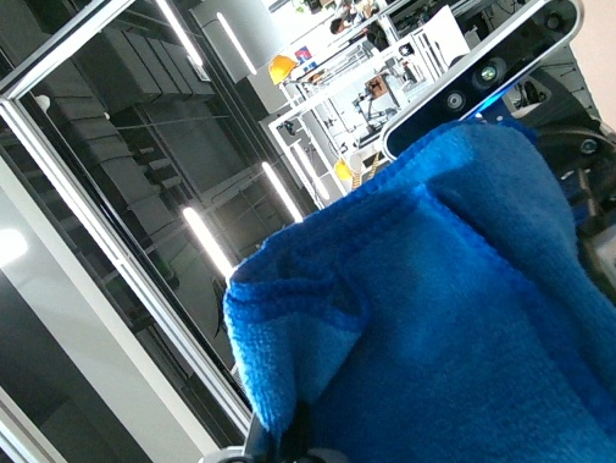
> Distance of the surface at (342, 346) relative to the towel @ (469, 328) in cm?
3.9
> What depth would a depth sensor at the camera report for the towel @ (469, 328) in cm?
14.2
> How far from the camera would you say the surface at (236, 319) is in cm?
13.4
